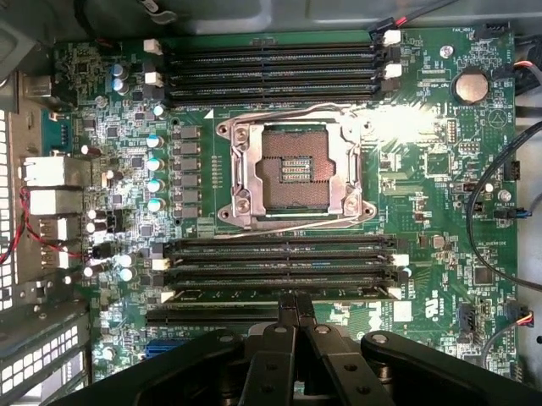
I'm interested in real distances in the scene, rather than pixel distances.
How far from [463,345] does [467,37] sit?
0.656 ft

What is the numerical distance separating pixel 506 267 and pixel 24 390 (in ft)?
0.937

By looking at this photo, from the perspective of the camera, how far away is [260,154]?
0.686 ft

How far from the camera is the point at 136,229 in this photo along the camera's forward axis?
22.2 centimetres

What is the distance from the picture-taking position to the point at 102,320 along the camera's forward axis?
224 mm

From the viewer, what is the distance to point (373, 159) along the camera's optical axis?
0.215 m

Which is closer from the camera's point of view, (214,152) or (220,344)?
(220,344)

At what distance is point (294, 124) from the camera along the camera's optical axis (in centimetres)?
21.5

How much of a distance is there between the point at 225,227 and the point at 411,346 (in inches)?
5.66

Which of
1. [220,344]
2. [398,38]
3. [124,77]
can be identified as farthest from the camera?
[124,77]

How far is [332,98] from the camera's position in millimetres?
212

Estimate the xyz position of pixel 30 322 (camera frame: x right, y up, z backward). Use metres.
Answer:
(-0.139, -0.067, -0.191)

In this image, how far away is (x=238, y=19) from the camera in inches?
8.15

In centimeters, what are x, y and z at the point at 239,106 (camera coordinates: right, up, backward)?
(-2.0, 6.6, -21.8)

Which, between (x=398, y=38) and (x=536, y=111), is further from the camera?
(x=536, y=111)

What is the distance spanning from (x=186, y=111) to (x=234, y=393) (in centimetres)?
17.5

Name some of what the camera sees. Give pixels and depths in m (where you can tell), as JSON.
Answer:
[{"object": "ram", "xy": [279, 291]}, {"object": "square metal processor socket", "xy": [293, 168], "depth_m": 0.215}]

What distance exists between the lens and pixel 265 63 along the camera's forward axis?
21.4 cm
